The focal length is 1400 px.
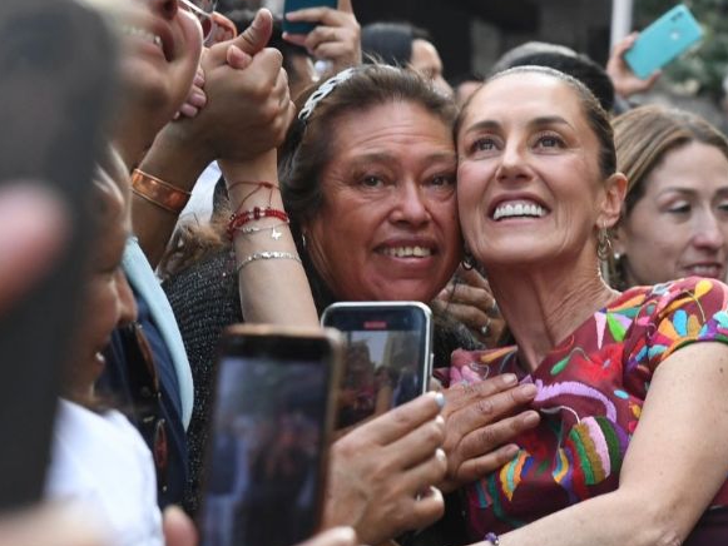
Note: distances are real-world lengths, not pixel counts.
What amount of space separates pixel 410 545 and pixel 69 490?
1513 millimetres

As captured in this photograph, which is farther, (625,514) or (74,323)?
(625,514)

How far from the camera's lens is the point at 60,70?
24.2 inches

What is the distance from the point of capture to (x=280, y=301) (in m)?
2.54

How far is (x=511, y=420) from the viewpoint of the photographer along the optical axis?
243cm

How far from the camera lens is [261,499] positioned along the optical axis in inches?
42.5

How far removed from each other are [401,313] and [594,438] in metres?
0.53

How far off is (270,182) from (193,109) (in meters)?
0.29

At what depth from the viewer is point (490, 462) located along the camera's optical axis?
241cm

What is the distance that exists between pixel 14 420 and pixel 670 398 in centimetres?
180

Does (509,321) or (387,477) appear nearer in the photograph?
(387,477)

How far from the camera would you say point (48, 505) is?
25.3 inches

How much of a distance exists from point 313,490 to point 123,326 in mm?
595

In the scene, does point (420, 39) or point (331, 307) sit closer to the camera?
point (331, 307)

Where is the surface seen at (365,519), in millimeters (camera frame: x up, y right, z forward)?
(-324, 2, 1846)

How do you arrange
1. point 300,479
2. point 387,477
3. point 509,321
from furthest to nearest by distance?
point 509,321, point 387,477, point 300,479

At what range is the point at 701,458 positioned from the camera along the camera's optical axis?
2237 millimetres

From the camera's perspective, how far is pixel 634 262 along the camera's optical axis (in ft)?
13.2

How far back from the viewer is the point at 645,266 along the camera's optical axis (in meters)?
3.98

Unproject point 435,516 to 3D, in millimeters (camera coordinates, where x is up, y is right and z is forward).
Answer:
(-334, 98, 1920)

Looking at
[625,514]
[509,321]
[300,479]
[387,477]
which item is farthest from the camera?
[509,321]

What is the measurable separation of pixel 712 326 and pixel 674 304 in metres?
0.09

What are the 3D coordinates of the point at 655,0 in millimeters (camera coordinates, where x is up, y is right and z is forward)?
(2916, 3124, 15021)
